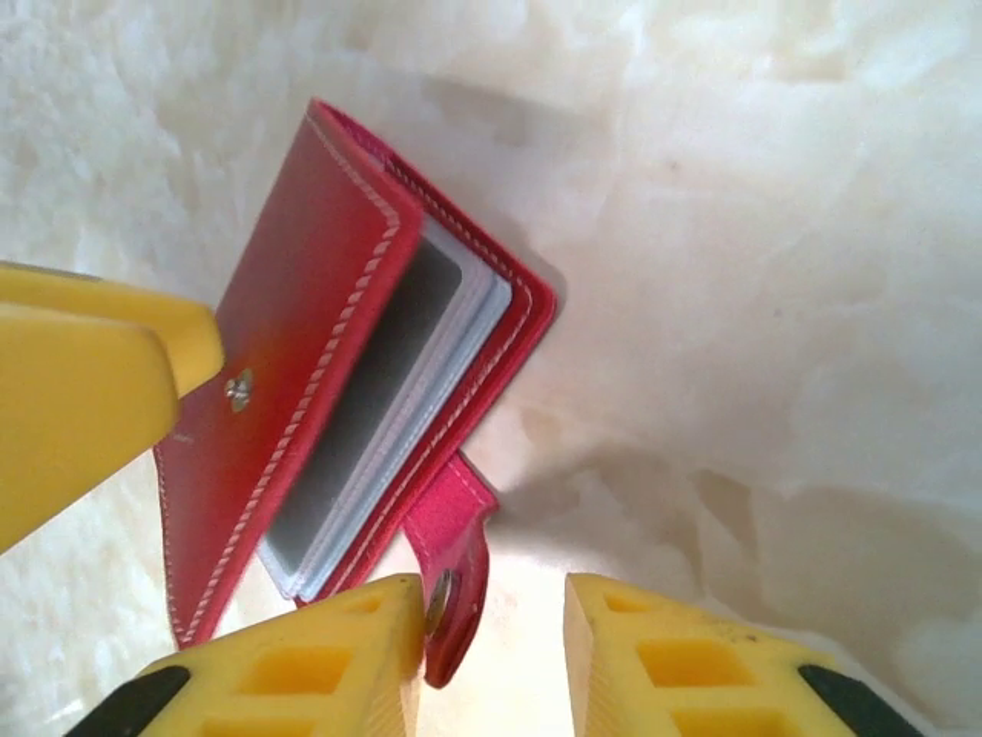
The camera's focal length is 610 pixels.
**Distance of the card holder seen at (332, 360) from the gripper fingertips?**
4.6 centimeters away.

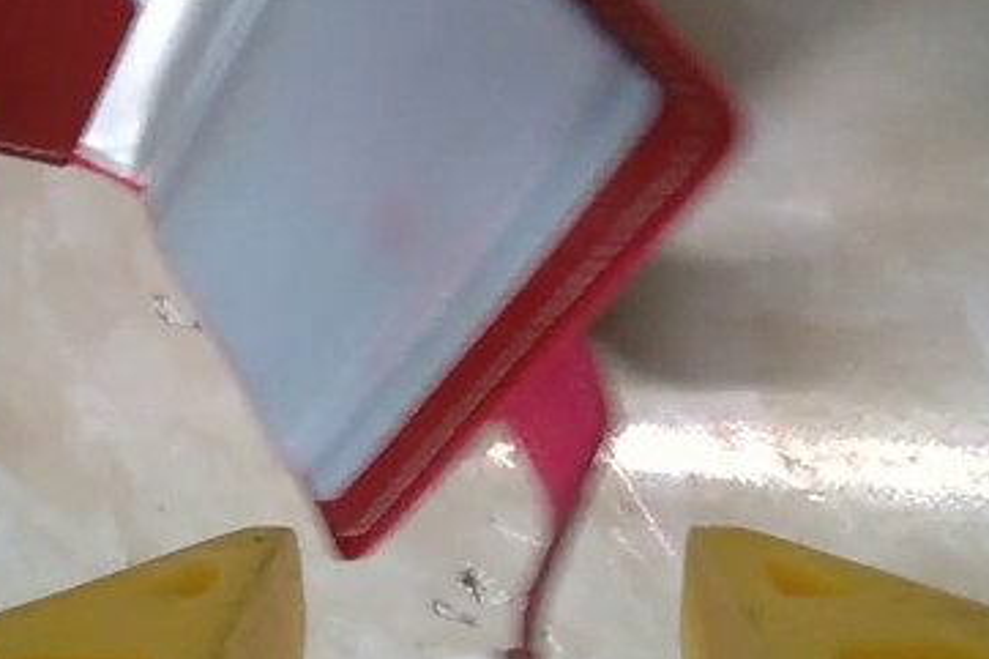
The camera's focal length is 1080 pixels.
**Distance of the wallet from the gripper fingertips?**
7.5 centimeters away.

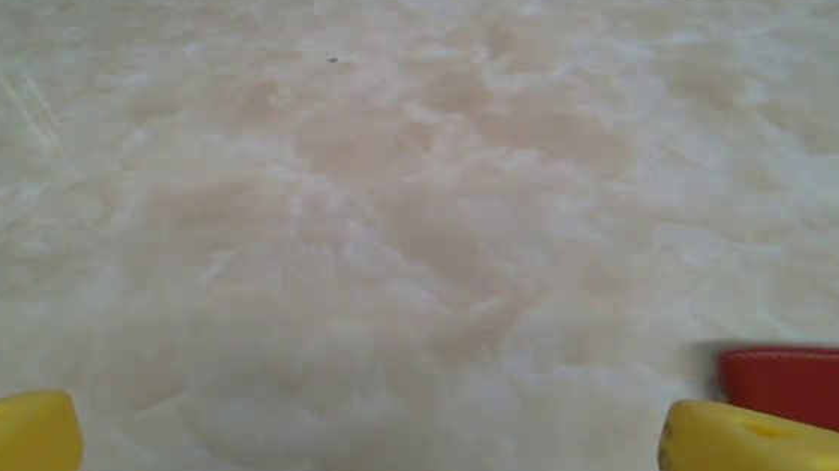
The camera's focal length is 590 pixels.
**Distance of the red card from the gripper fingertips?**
17.7 centimeters away.

